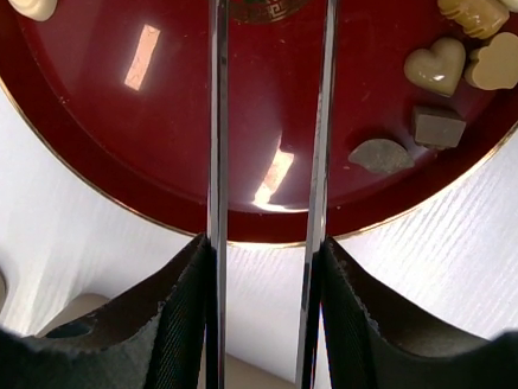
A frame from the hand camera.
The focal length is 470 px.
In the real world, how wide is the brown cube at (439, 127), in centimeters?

2.4 centimeters

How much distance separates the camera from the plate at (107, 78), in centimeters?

25.9 centimeters

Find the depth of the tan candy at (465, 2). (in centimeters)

20.5 centimeters

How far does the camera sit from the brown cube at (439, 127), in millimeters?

222 millimeters

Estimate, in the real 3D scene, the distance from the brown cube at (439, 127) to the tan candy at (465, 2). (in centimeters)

5.6 centimeters

